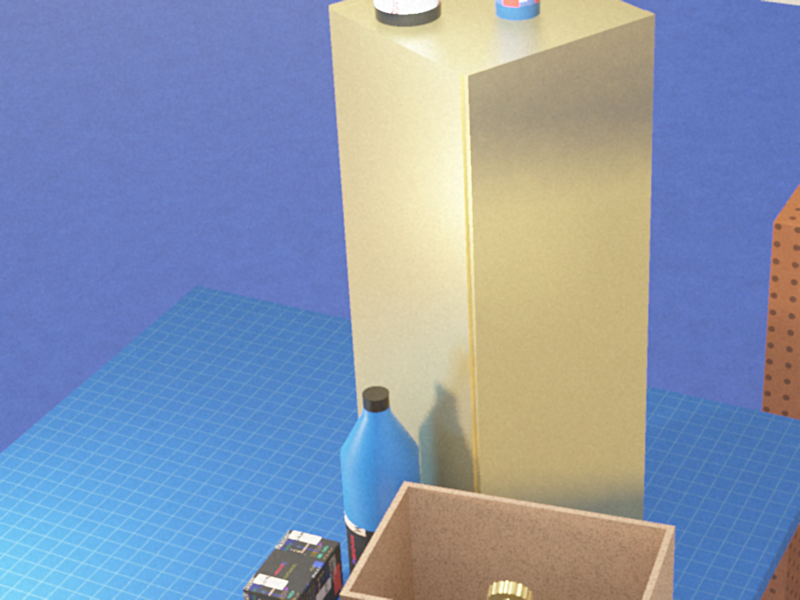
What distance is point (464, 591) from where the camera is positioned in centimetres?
203.5

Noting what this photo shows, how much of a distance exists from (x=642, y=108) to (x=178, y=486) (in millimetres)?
852

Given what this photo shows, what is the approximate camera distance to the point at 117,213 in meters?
5.070

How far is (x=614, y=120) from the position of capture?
6.201 ft

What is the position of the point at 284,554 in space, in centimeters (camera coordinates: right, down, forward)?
(-13.5, 29.8, 213.1)

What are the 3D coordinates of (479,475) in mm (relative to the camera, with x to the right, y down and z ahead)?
(87, 192, 1990)

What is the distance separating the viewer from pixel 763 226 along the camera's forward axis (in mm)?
4821

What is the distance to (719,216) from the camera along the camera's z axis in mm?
4882

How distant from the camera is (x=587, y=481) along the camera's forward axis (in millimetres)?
2098

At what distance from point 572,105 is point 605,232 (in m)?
0.168

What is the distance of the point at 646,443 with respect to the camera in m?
2.419

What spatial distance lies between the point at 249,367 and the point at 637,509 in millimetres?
696

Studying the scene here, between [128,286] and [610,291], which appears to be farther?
[128,286]

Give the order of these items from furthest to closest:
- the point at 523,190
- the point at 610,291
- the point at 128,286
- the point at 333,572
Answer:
the point at 128,286, the point at 333,572, the point at 610,291, the point at 523,190

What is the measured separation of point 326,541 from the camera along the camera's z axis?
214.9 cm

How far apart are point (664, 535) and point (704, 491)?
0.432 metres

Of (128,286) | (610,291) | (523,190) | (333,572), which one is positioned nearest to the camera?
(523,190)

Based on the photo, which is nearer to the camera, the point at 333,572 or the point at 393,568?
the point at 393,568

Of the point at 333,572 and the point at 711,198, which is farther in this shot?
the point at 711,198

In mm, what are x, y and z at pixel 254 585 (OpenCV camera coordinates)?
(-167, 327, 2084)

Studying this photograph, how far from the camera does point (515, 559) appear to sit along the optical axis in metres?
1.987

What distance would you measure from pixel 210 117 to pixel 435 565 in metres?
3.725

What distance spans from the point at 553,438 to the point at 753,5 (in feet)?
14.525
